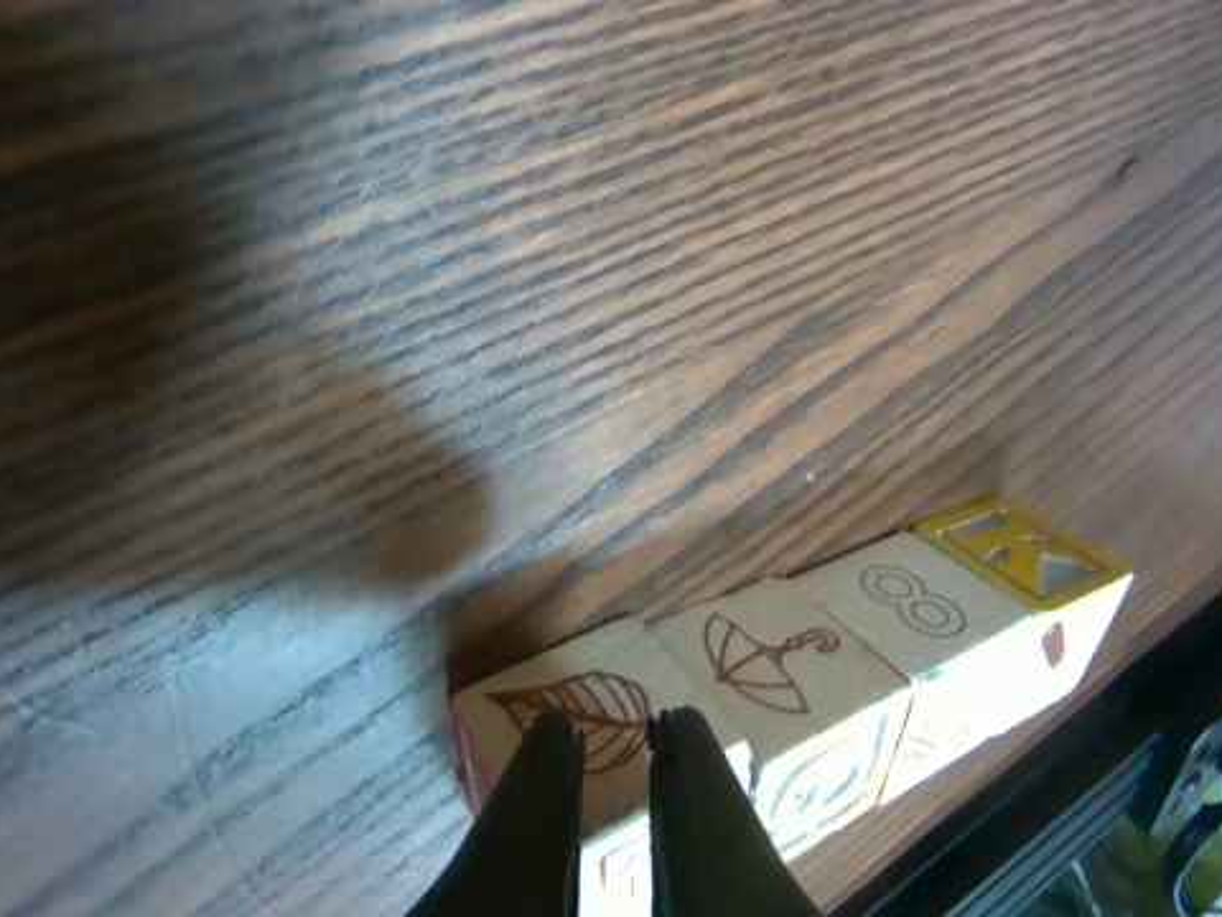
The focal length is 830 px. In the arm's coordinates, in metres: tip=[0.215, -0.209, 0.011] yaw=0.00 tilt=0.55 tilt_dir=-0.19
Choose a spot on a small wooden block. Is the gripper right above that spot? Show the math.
Small wooden block: pixel (798, 683)
Where the gripper would land: (505, 621)
Offset right in the image: about 0.038 m
Offset up in the image: about -0.013 m
Image right, in the arm's axes = (cos(yaw), sin(yaw)) = (cos(0.00), sin(0.00)) = (1.000, 0.000)
Image up, in the arm's axes = (-sin(yaw), cos(yaw)) = (0.000, 1.000)
Move = offset right * image right + offset up * image up = 0.038 * (1.000, 0.000) + (-0.013) * (0.000, 1.000) = (0.038, -0.013) m
New position = tip + move = (0.215, -0.209) + (0.038, -0.013) = (0.253, -0.222) m
Distance to move = sqrt(0.038^2 + (-0.013)^2) = 0.040 m
Lined up (within 0.02 m)? 0.040 >= 0.02, so no
